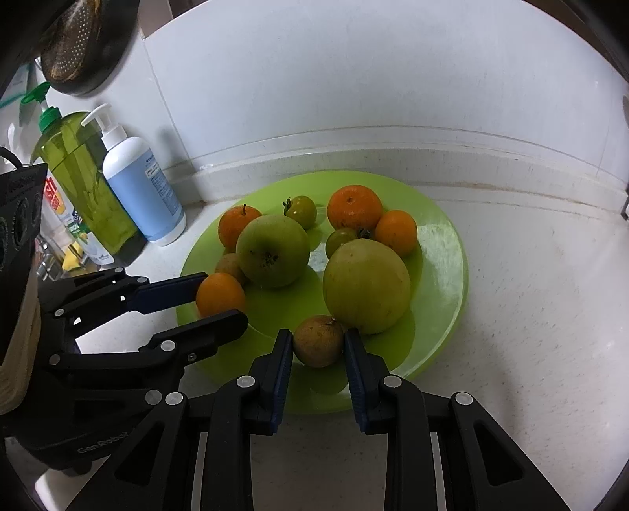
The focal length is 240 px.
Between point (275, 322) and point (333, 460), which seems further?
point (275, 322)

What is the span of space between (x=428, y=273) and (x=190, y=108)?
29.1cm

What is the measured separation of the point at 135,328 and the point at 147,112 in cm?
25.6

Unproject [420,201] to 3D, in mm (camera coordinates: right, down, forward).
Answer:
(87, -59, 188)

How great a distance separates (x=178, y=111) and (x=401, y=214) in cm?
26.7

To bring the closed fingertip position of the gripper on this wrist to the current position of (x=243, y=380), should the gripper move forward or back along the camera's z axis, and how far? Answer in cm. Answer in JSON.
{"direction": "back", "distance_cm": 5.2}

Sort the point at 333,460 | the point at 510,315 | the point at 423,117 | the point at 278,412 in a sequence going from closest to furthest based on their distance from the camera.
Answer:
the point at 278,412 → the point at 333,460 → the point at 510,315 → the point at 423,117

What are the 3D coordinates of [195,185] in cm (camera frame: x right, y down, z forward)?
(-16.0, -11.2, 27.3)

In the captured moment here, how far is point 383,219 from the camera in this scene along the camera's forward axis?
16.4 cm

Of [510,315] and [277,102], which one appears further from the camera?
[277,102]

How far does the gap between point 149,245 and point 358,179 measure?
0.889 ft

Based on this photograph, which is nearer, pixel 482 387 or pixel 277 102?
pixel 482 387

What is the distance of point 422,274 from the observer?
0.150 metres

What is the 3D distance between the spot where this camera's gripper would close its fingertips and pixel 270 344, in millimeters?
36

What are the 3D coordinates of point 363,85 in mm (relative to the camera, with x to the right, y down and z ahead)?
(43, -176, 177)

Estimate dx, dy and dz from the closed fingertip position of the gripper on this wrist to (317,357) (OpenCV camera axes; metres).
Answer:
(-0.002, 0.005, -0.019)

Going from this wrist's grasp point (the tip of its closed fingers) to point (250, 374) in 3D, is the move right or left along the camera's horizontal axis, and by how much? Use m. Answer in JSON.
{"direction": "left", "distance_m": 0.027}

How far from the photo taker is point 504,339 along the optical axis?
121mm

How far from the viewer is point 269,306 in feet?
0.548

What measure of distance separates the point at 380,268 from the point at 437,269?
0.190ft

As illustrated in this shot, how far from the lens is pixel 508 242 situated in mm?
169

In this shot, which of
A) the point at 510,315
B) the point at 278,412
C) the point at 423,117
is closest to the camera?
the point at 278,412

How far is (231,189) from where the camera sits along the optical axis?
27.4 centimetres

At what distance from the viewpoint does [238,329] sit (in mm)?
127

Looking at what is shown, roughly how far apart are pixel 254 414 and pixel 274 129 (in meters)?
0.255

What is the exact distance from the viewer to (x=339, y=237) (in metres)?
0.162

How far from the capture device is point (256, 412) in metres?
0.067
